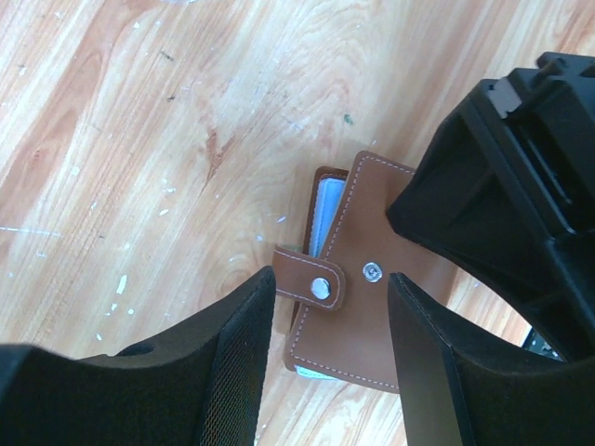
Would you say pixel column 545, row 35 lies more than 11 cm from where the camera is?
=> yes
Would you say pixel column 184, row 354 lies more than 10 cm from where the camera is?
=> no
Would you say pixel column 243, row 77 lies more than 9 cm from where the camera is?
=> yes
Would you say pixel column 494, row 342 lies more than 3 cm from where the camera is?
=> yes
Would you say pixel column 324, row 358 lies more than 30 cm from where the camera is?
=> no
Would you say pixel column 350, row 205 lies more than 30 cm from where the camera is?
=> no
